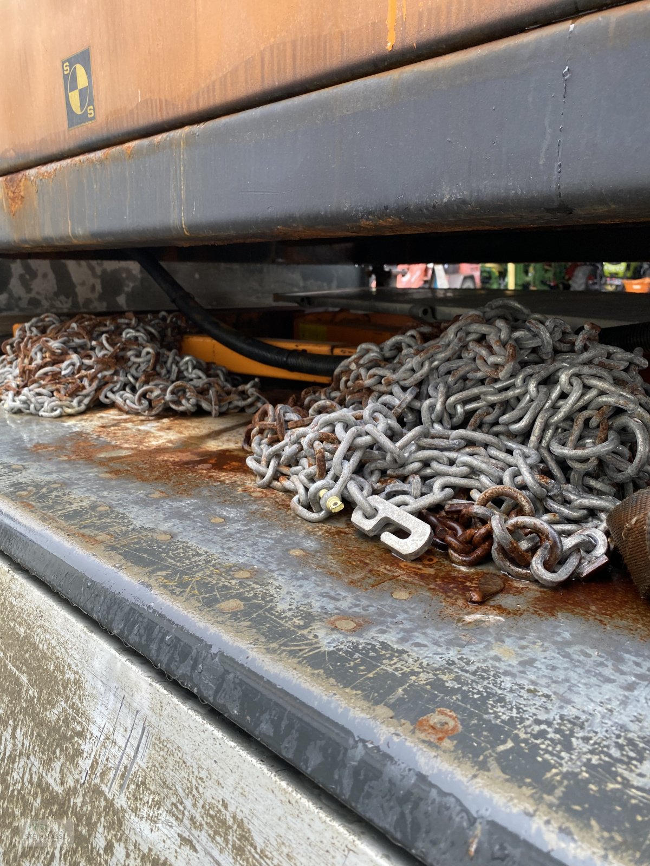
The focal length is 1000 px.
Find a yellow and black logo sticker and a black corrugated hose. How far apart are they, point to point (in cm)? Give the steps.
Yellow and black logo sticker: pixel (79, 89), depth ~ 149.9 cm
Black corrugated hose: pixel (226, 333), depth ~ 189.7 cm
Gap across the image ~ 37.3 cm
Depth gap = 189.7 - 149.9 = 39.8 cm
Total distance = sqrt(gap across the image**2 + depth gap**2) = sqrt(37.3**2 + 39.8**2) = 54.5 cm
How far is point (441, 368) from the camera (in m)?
1.342
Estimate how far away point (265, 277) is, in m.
2.815
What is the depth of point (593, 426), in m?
1.238
